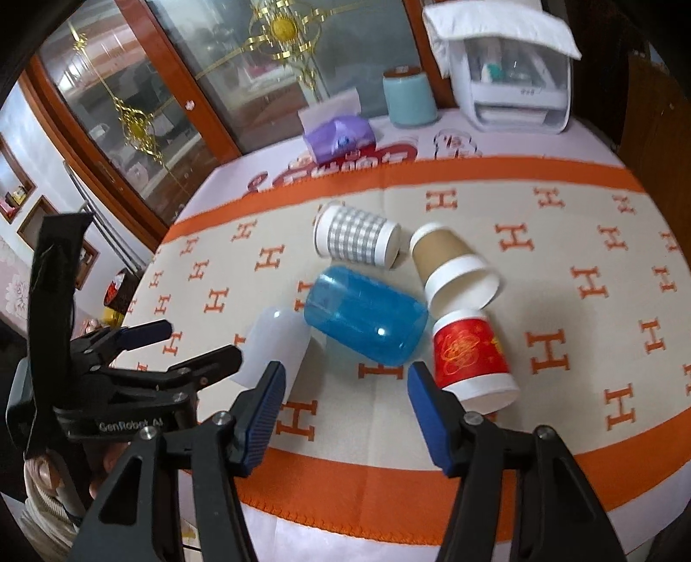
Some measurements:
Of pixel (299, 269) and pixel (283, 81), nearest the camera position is pixel (299, 269).
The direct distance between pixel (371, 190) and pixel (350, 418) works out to 33 cm.
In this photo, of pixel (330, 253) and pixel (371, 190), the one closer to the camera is pixel (330, 253).
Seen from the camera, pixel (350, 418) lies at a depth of 23 cm.
